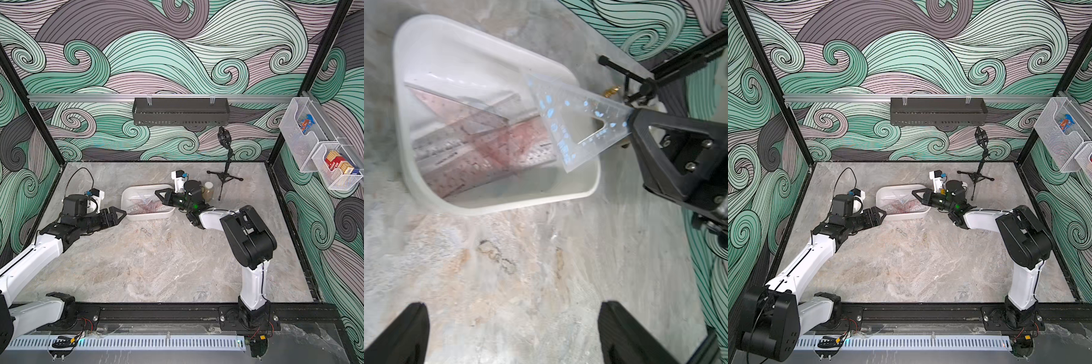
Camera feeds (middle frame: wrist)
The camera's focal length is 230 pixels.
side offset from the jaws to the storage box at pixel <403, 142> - left: 7.6 cm
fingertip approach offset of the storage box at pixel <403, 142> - 9.1 cm
